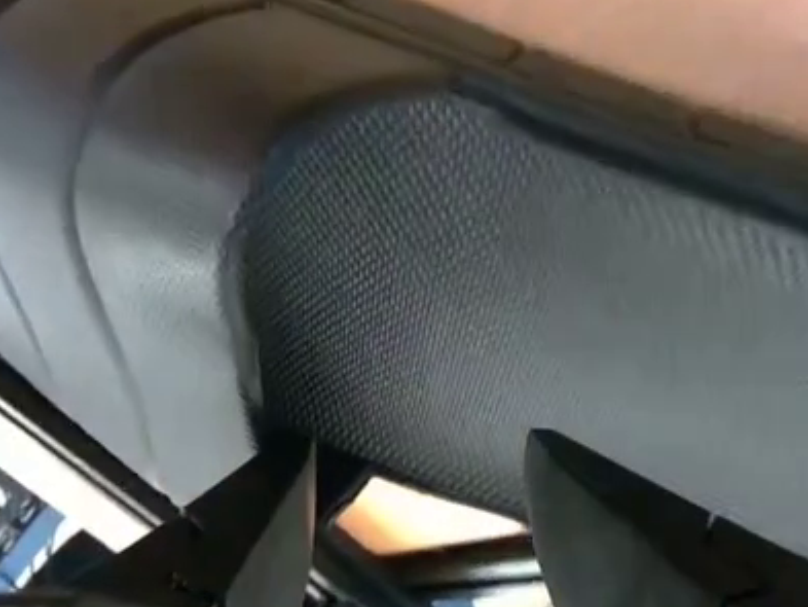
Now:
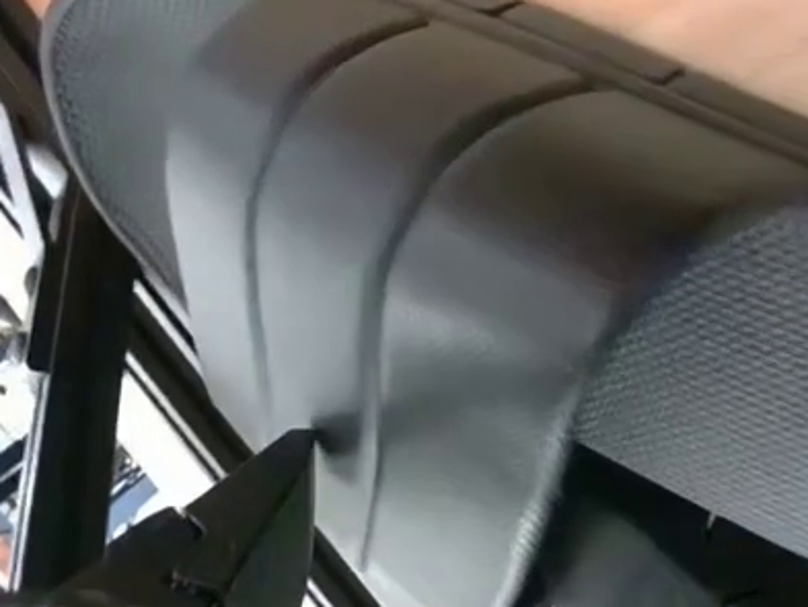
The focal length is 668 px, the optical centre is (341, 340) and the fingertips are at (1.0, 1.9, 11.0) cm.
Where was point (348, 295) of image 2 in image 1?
[51, 223]
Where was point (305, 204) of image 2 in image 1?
out of view
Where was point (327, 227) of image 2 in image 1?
[17, 161]
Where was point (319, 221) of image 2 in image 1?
[9, 156]
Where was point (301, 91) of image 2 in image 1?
out of view
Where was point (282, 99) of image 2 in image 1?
out of view
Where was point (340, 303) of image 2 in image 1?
[49, 232]
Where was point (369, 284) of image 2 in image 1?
[62, 210]
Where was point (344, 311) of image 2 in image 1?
[54, 239]
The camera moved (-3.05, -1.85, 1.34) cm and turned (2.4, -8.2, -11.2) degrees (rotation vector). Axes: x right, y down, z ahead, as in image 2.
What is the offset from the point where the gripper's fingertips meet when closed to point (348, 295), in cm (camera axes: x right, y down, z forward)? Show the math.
Same point in image 1: (51, 223)
Lens distortion: small
Without the rotation = (51, 223) rotated by (-2.4, 8.2, 11.2) degrees = (183, 214)
Disparity in x = 183 - 348 = -165 px
Pixels from centre = 183 - 341 = -158 px
Depth = (focal length * move right - pixels from centre * move ahead) / disparity = (668 * (-3.05) - (-158) * 1.34) / (-165) = (-2037.4 - (-211.72)) / (-165) = -1825.68 / (-165) = 11.1 cm
Right of the camera = (x - centre x) * depth / focal length = (348 - 341) * 11.1 / 668 = 0.1 cm
Down from the camera = (y - centre y) * depth / focal length = (295 - 340) * 11.1 / 668 = -0.7 cm
Offset = (right, down, depth) - fingertips = (0.1, -0.7, 11.1) - (1.0, 1.9, 11.0) = (-0.9, -2.6, 0.1) cm
Would the fingertips close on that exact spot? no
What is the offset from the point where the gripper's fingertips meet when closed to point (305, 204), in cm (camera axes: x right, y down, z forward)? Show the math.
Same point in image 1: out of view, so can't triangulate
Depth by eye ~ 10.3 cm
Right of the camera = (x - centre x) * depth / focal length = (305 - 341) * 10.3 / 668 = -0.6 cm
Down from the camera = (y - centre y) * depth / focal length = (204 - 340) * 10.3 / 668 = -2.1 cm
Offset = (right, down, depth) - fingertips = (-0.6, -2.1, 10.3) - (1.0, 1.9, 11.0) = (-1.6, -4.0, -0.7) cm
Would the fingertips close on that exact spot? no
